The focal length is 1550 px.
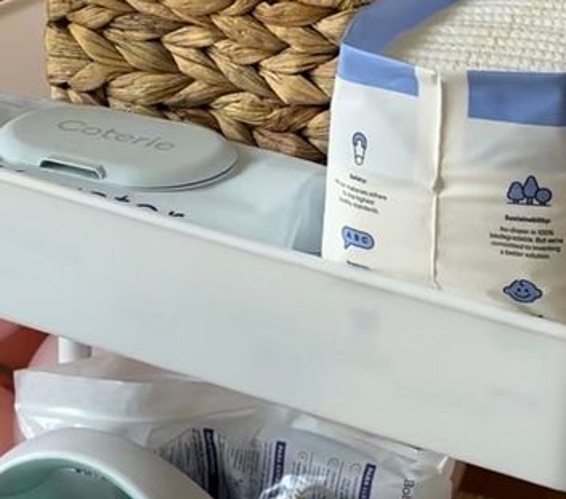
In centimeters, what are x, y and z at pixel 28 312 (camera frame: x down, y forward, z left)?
(3, 65, 11)

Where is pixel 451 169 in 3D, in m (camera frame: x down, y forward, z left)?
(-0.03, 0.54, -0.06)

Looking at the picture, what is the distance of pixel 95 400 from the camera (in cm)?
89

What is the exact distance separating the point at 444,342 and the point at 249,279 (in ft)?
0.27

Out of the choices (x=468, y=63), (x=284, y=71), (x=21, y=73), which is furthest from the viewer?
(x=21, y=73)

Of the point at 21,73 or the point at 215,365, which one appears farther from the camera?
the point at 21,73

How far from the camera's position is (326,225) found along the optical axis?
0.59m

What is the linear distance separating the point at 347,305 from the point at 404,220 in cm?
4

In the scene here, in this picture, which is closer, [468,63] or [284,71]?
[468,63]

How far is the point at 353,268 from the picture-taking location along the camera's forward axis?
57 cm

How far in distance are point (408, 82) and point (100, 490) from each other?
1.34ft

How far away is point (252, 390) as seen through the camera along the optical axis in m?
0.62

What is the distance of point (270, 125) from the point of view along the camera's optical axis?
69 cm

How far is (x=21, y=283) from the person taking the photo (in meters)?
0.65

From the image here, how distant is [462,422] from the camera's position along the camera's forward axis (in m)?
0.57

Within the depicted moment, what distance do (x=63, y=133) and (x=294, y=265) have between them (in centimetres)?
14

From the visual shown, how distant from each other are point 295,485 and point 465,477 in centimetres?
78

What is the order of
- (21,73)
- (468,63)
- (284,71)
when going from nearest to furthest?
(468,63) < (284,71) < (21,73)

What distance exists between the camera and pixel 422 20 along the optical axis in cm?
61

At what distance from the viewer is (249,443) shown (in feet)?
2.88

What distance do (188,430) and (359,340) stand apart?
317 millimetres

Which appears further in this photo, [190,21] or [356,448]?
[356,448]

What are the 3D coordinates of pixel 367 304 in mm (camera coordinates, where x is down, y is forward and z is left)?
(20, 571, -31)
